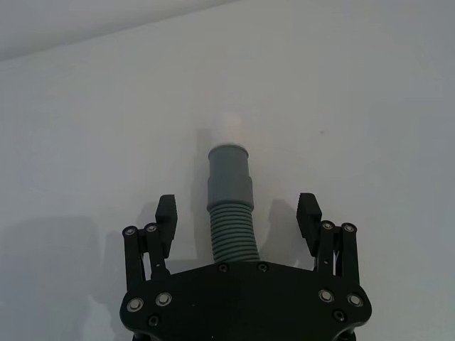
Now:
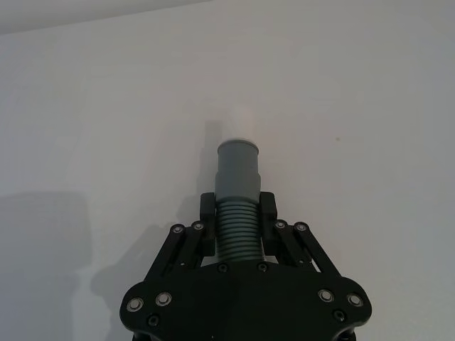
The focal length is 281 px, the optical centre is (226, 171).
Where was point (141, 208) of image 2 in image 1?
[137, 215]
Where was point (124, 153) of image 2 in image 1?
[120, 164]
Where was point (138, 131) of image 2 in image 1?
[133, 142]
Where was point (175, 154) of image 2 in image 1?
[168, 162]
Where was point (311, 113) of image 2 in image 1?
[298, 114]
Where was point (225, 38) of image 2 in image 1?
[212, 49]
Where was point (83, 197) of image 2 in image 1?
[82, 208]
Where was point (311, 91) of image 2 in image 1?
[296, 93]
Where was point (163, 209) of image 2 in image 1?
hidden
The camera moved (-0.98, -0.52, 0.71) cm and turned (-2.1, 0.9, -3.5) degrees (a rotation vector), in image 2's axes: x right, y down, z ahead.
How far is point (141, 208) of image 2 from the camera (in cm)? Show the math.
Match in image 1: (137, 215)
Lens distortion: small
With the camera's turn undone = (137, 215) rotated by (2.1, -0.9, 3.5) degrees = (130, 199)
Shift in x = 130 - 141 = -11 px
Pixels from centre = 130 - 226 = -96 px
Depth = (focal length · move right - pixels from centre · move ahead) / shift = (281 · (-0.98) - (-96) · 0.71) / (-11) = (-275.38 - (-68.16)) / (-11) = -207.22 / (-11) = 18.8 cm
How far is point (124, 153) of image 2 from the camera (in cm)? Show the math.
Match in image 1: (120, 164)
Lens distortion: small
With the camera's turn undone = (120, 164) rotated by (2.1, -0.9, 3.5) degrees = (116, 147)
Shift in x = 116 - 124 = -8 px, too small to triangulate
Depth by eye ≈ 21.4 cm
